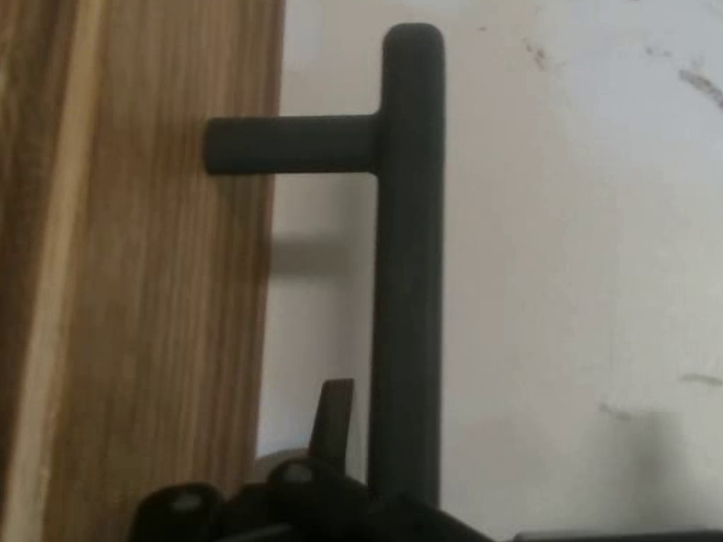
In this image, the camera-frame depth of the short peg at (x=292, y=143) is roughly 195mm.
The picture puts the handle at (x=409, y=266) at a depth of 177mm.
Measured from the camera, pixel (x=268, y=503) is 126mm away.
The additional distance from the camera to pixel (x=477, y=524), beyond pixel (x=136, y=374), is 71mm.
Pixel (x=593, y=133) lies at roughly 254mm from the camera.
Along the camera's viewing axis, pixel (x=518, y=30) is 265mm out.
